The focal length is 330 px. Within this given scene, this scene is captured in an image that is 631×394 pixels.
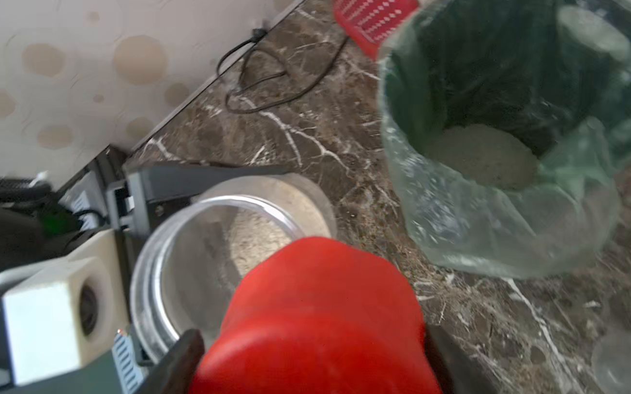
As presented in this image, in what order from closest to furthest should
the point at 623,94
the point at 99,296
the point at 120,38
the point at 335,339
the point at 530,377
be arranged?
1. the point at 335,339
2. the point at 99,296
3. the point at 623,94
4. the point at 530,377
5. the point at 120,38

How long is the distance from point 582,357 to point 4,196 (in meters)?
0.562

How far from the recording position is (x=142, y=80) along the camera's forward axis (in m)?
0.671

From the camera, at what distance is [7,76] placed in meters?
0.531

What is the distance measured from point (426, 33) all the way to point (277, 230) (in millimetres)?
240

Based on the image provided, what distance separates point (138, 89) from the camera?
67.7cm

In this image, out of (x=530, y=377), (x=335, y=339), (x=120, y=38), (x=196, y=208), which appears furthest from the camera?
(x=120, y=38)

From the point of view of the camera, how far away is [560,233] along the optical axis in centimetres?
19.8

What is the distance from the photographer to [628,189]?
41.3 cm

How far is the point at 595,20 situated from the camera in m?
0.255

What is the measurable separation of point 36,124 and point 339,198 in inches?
23.52

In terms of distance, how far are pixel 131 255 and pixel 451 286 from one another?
38.7 cm

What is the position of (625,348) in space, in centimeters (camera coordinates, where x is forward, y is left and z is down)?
(32.3, -29.1, 13.1)

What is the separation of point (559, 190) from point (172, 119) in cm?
70.3

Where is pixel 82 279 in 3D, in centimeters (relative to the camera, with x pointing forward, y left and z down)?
(12.4, 8.7, 2.8)

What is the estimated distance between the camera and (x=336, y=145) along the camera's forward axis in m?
0.556

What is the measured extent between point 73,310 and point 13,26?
0.624m

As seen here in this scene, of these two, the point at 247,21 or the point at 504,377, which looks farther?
the point at 247,21

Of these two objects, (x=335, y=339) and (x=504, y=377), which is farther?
(x=504, y=377)

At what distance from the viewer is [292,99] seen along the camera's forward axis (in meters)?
0.615

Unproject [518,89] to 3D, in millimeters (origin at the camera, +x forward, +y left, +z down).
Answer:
(375, -240, -120)

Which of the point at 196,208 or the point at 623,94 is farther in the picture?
the point at 623,94

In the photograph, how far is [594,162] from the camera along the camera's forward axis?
20.1 centimetres
